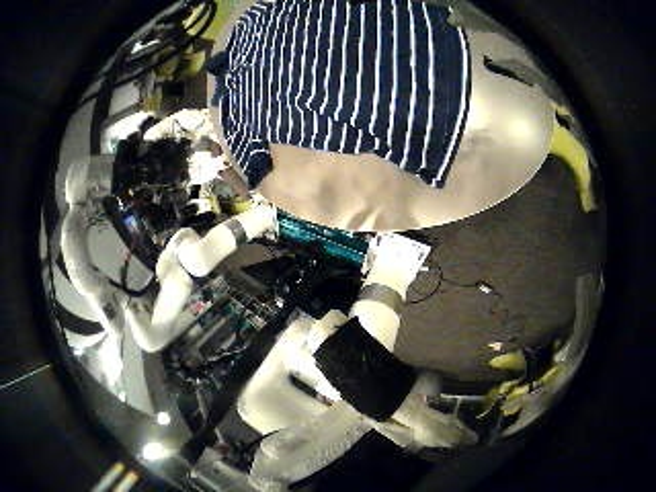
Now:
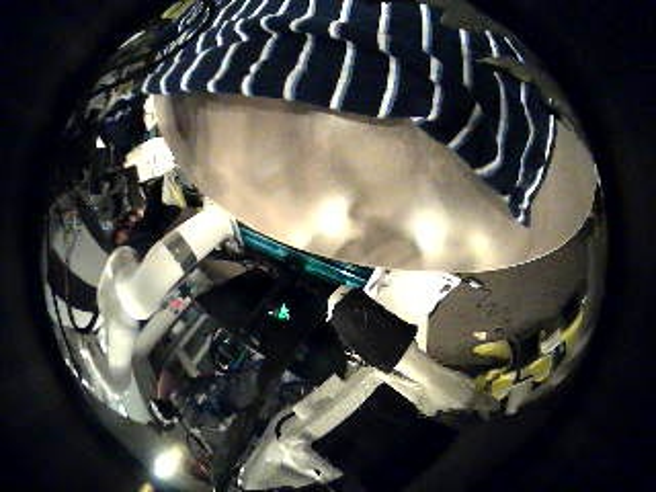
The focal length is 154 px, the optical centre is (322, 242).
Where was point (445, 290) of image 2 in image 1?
[422, 256]
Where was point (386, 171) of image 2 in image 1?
[361, 176]
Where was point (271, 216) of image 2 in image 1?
[306, 204]
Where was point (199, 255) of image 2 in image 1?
[249, 236]
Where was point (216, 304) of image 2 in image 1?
[256, 273]
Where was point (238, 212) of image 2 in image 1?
[285, 204]
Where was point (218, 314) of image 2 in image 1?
[258, 278]
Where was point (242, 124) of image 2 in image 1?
[293, 154]
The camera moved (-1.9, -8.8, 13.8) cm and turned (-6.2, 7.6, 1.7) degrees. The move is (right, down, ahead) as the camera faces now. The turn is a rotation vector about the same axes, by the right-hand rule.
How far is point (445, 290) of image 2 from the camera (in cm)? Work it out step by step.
Same point in image 1: (422, 256)
Lens distortion: too large to triangulate
Depth by eye ≈ 20.6 cm
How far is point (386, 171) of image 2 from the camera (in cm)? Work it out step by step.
Same point in image 1: (361, 176)
Lens distortion: too large to triangulate
Depth by eye ≈ 10.9 cm
